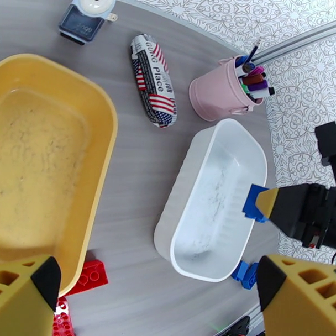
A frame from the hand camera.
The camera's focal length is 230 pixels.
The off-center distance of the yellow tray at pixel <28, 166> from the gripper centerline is 149 millimeters left.
